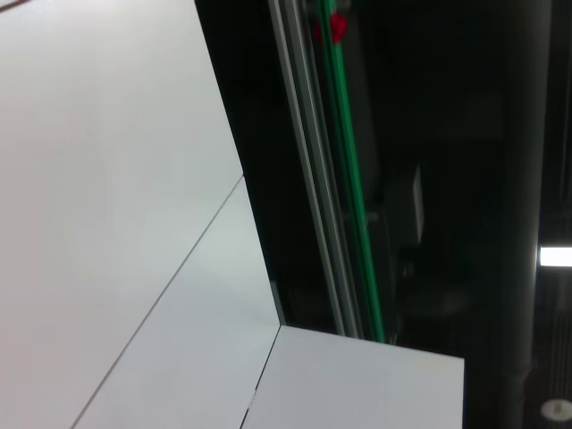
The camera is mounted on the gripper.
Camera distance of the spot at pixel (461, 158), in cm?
~242.8 cm
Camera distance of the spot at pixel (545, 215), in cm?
~246.7 cm
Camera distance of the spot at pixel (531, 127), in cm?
~224.4 cm
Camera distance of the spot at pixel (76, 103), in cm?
~50.6 cm
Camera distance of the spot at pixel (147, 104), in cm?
~60.9 cm
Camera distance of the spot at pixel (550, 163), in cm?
~236.0 cm
